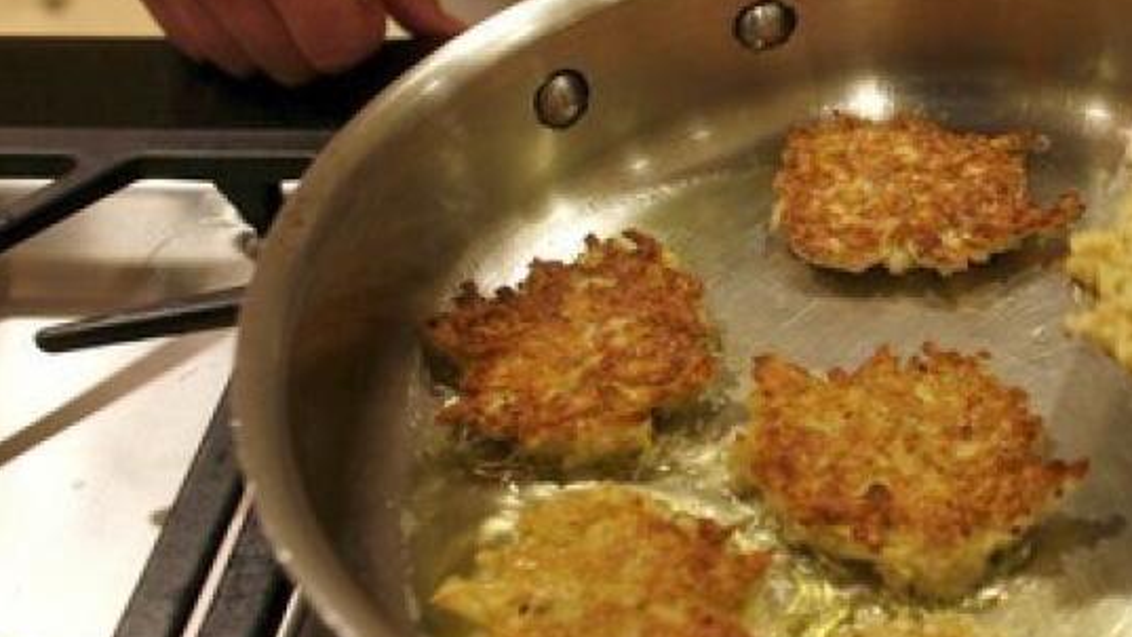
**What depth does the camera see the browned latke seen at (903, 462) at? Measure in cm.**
60.0

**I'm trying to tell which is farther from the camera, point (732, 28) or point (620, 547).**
point (732, 28)

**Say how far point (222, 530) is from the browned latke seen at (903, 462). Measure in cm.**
16.4

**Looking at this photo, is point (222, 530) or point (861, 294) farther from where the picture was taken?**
point (861, 294)

